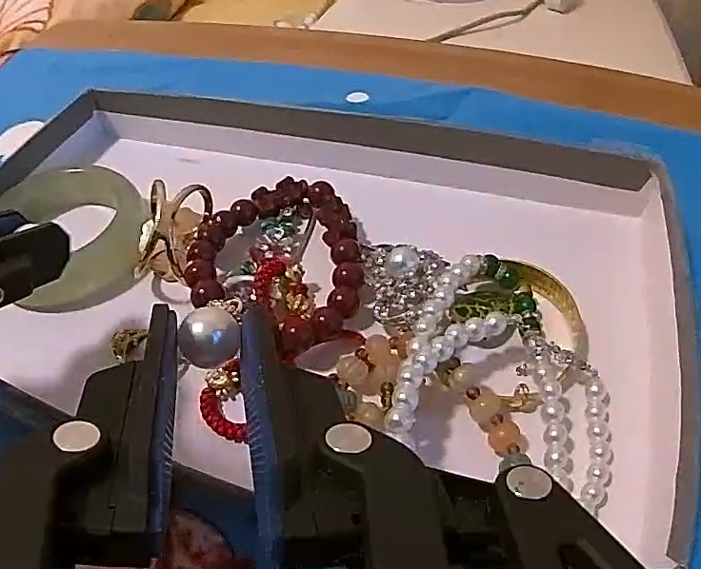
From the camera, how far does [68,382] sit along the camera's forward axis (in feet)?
0.635

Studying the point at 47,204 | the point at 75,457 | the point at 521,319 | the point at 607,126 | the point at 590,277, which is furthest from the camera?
the point at 607,126

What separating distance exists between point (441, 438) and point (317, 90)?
0.207 metres

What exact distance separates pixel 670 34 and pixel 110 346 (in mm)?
855

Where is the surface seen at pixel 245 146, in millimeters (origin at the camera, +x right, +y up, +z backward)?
(-51, 68, -278)

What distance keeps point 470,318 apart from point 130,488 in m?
0.137

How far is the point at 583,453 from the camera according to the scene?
0.176 m

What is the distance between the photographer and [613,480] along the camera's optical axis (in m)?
0.168

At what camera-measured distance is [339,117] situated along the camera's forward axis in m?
0.256

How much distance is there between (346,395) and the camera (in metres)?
0.182

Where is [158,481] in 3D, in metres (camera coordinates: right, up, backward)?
(-0.024, -0.028, -0.074)

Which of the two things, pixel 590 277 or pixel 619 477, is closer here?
pixel 619 477

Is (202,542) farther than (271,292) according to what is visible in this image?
No

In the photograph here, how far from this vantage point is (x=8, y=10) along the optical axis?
703 mm

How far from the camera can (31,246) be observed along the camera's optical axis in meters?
0.151

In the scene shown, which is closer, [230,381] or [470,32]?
[230,381]

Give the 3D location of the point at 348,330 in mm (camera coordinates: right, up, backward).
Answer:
(-1, -16, -206)

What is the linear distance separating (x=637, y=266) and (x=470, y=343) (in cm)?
8.5

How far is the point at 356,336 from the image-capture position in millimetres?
204

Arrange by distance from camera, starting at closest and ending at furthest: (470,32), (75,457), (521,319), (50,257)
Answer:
(75,457) → (50,257) → (521,319) → (470,32)

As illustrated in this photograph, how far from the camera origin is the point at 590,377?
19.2cm

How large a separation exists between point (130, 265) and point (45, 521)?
0.177 m

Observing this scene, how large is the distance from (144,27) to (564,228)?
0.358 meters
